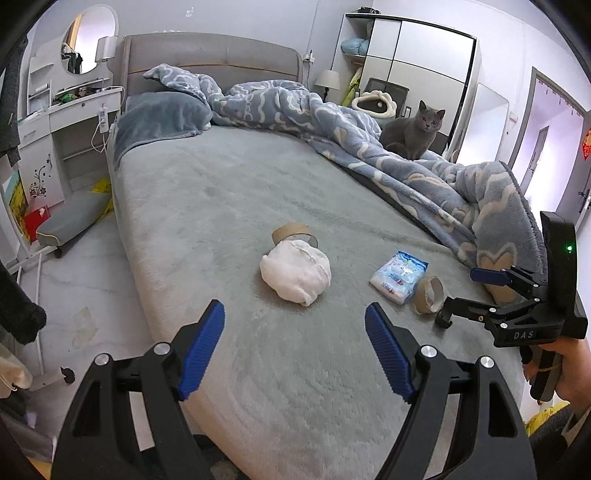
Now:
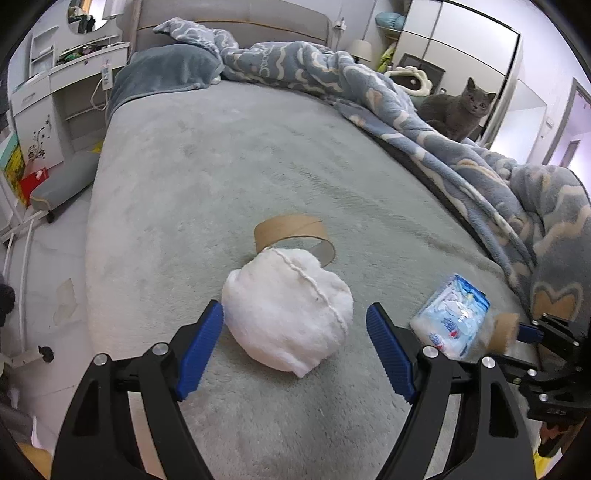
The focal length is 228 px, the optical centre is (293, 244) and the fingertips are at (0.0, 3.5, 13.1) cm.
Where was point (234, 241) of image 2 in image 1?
[260, 243]
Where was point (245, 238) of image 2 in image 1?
[266, 241]
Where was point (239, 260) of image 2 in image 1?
[264, 253]
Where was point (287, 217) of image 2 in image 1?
[289, 225]
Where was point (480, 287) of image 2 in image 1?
[425, 260]
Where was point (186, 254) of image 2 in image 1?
[232, 253]
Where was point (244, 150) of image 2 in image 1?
[251, 189]
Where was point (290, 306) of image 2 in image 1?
[298, 264]
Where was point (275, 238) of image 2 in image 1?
[284, 236]
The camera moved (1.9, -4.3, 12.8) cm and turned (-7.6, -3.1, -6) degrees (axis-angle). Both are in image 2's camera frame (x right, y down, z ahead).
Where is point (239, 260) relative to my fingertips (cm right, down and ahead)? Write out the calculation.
In image 1: (264, 253)
Lens distortion: small
Corrected for the turn = (264, 253) rotated by (7.6, 3.1, 6) degrees = (277, 220)
Shift in y = 220 - 260 = -40 px
Pixels from centre = 220 - 244 = -24 px
Depth = (focal length * move down - pixels from centre * move ahead) / shift = (228 * (-4.3) - (-24) * 12.8) / (-40) = (-980.4 - (-307.2)) / (-40) = -673.2 / (-40) = 16.8 cm
Right of the camera = (x - centre x) * depth / focal length = (239 - 293) * 16.8 / 228 = -4.0 cm
Down from the camera = (y - centre y) * depth / focal length = (260 - 244) * 16.8 / 228 = 1.2 cm
Offset = (right, down, depth) - fingertips = (-4.0, 1.2, 16.8) - (0.0, 3.5, 13.1) = (-4.0, -2.3, 3.7) cm
Would closing now pinch that exact spot? no
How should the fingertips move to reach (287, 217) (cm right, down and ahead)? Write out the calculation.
In image 1: (289, 225)
Lens distortion: small
Corrected for the turn = (289, 225) rotated by (7.6, 3.1, 6) degrees = (305, 194)
Shift in y = 194 - 217 = -23 px
Pixels from centre = 194 - 244 = -50 px
Depth = (focal length * move down - pixels from centre * move ahead) / shift = (228 * (-4.3) - (-50) * 12.8) / (-23) = (-980.4 - (-640)) / (-23) = -340.4 / (-23) = 14.8 cm
Right of the camera = (x - centre x) * depth / focal length = (287 - 293) * 14.8 / 228 = -0.4 cm
Down from the camera = (y - centre y) * depth / focal length = (217 - 244) * 14.8 / 228 = -1.8 cm
Offset = (right, down, depth) - fingertips = (-0.4, -1.8, 14.8) - (0.0, 3.5, 13.1) = (-0.4, -5.3, 1.7) cm
Would closing now pinch that exact spot? no
